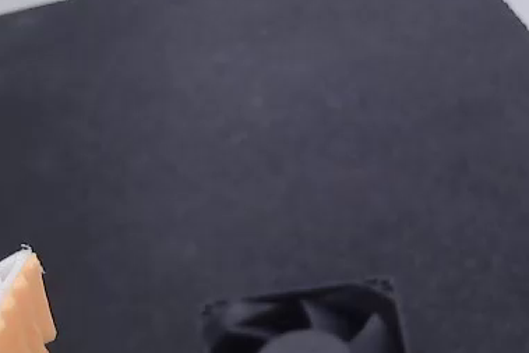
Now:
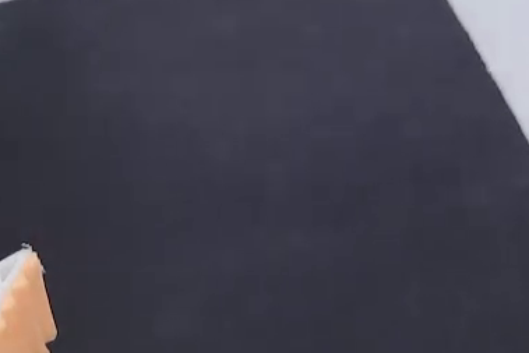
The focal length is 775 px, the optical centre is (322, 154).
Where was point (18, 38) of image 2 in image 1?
[51, 31]
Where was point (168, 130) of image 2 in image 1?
[198, 89]
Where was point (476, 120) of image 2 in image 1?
[519, 67]
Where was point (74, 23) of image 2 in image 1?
[108, 16]
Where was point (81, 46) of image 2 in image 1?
[114, 33]
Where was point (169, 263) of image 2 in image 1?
[191, 194]
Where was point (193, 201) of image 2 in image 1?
[220, 142]
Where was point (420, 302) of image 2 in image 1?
[466, 216]
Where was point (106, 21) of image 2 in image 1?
[141, 13]
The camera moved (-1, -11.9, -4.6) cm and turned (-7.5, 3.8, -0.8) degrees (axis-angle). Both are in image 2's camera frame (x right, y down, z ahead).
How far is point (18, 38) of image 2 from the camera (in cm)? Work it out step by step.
In image 1: (51, 31)
Lens distortion: too large to triangulate
Estimated depth ≈ 84.2 cm
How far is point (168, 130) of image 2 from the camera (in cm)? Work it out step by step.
In image 1: (198, 89)
Lens distortion: small
Corrected for the turn = (198, 89) rotated by (7.5, -3.8, 0.8) degrees = (143, -19)
Disparity in y = -19 − 130 = -149 px
Pixels from centre = -19 − 154 = -173 px
Depth = (focal length × move down − pixels from centre × move ahead) / disparity = (775 × (-11.9) − (-173) × (-4.6)) / (-149) = (-9222.5 − 795.8) / (-149) = -10018.3 / (-149) = 67.2 cm
